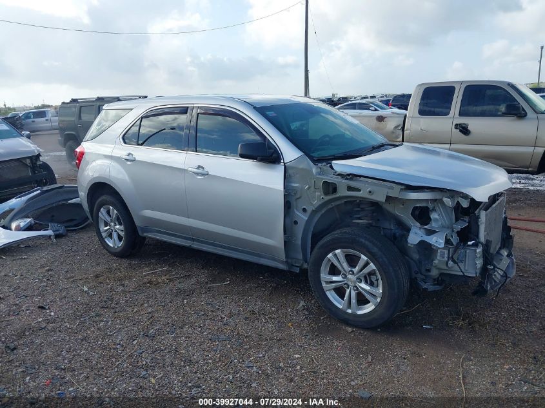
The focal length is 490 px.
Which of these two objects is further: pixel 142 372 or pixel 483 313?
pixel 483 313

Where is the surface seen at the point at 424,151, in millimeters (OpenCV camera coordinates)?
(1471, -505, 4707)

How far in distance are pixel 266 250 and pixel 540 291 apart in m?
2.57

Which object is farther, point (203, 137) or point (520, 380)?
point (203, 137)

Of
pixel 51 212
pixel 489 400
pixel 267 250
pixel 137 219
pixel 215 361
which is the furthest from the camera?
pixel 51 212

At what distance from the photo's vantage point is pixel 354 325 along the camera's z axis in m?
3.97

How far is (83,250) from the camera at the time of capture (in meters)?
6.32

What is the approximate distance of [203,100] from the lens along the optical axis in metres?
5.02

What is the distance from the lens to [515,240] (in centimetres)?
597

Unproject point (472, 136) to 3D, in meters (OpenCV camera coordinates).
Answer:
(3.49, -1.18, 8.51)

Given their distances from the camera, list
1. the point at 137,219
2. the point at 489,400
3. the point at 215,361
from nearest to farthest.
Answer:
the point at 489,400 < the point at 215,361 < the point at 137,219

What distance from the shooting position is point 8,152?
27.5 feet

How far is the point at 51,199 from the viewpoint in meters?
7.46

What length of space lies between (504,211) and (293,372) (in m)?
2.40

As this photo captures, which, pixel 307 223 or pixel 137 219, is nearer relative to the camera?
pixel 307 223

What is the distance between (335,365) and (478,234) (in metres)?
1.46

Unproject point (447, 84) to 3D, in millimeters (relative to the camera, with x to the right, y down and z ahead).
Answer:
(3157, -2155, 8797)

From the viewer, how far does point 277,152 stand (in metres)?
4.29

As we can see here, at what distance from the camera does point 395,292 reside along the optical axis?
3693 millimetres

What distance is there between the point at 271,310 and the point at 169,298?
1062mm

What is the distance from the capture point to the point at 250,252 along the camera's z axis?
464 cm

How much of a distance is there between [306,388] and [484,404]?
1.12 m

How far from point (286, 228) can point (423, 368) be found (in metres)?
1.58
